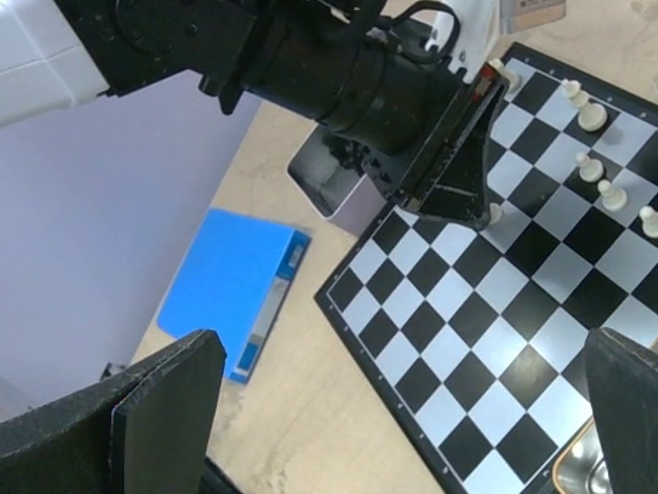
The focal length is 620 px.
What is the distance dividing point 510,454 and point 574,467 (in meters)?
0.061

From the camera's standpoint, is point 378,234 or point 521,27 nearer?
point 521,27

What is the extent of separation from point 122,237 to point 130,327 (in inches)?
4.68

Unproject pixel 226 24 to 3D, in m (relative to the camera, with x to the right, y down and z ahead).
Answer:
(-0.045, -0.099, 0.291)

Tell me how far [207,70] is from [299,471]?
34.8 centimetres

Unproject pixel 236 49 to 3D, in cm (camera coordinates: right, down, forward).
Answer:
(-4.2, -9.1, 29.8)

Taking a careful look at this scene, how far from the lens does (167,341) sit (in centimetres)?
75.5

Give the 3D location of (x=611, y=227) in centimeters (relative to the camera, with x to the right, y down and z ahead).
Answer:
(18.0, -1.3, 37.8)

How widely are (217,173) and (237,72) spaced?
54.2 centimetres

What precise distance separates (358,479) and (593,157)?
29.3 cm

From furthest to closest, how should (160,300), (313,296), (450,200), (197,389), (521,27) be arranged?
(160,300), (313,296), (450,200), (521,27), (197,389)

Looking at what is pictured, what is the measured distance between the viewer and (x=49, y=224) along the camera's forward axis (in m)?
0.748

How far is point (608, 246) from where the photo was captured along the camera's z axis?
37.4cm

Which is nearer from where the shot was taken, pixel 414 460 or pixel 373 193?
pixel 414 460

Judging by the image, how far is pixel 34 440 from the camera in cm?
8.5

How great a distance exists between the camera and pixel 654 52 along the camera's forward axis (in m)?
0.425

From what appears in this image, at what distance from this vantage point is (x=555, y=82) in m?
0.459

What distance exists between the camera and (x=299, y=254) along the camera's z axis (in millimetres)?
627

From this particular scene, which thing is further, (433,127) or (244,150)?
(244,150)

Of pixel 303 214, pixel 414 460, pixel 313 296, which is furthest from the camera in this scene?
pixel 303 214

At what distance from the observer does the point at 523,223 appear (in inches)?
16.92

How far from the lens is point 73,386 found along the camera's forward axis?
806mm

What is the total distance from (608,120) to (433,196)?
13.7 centimetres
